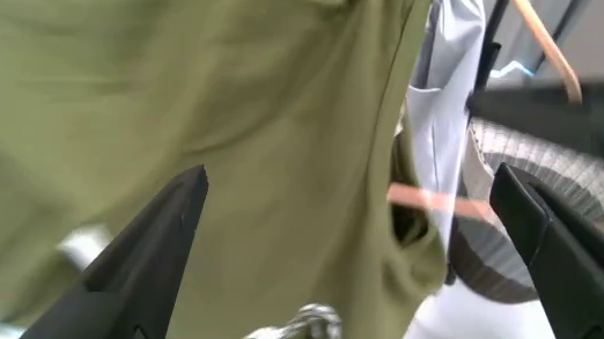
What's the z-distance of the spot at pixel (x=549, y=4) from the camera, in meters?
I'd say 1.644 meters.
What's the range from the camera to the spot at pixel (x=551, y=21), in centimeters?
About 170.2 centimeters from the camera.
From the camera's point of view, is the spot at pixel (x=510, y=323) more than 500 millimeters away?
Yes
